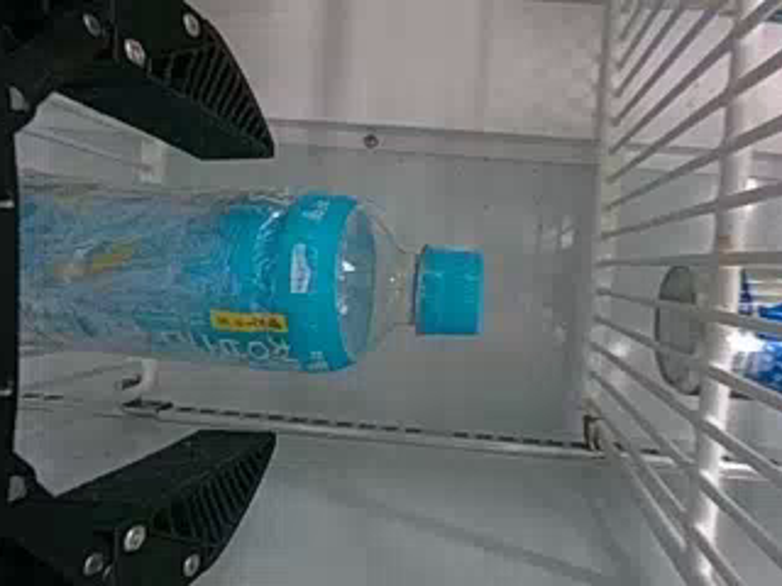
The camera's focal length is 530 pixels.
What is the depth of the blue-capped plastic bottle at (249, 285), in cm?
17.8
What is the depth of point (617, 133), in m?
0.318
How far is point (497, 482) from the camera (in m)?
0.266
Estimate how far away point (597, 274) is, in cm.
32.2
